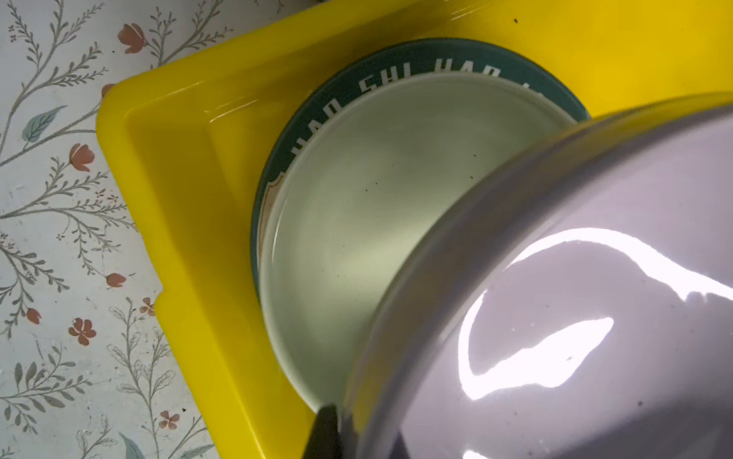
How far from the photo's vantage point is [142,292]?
275mm

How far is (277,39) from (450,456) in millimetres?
143

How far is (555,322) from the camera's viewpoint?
0.405 ft

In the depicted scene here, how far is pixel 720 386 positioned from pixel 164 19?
29.1cm

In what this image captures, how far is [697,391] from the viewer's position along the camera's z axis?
128 mm

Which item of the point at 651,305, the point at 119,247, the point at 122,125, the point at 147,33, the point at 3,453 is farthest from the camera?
the point at 3,453

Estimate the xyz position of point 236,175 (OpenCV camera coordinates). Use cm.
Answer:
(-7.9, -3.1, 25.5)

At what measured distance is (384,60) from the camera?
21.2 cm

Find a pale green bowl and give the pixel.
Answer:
(349, 228)

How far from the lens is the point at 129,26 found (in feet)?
0.778

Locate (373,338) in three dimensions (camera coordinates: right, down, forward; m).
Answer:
(0.001, 0.018, 0.081)

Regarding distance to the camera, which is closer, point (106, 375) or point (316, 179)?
point (316, 179)

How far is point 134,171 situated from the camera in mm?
166

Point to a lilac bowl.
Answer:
[665,333]

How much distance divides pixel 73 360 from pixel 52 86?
0.538 feet

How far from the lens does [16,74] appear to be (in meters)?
0.237

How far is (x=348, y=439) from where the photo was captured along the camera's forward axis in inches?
3.05

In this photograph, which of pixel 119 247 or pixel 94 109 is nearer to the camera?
pixel 94 109

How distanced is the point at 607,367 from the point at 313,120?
15.8 cm
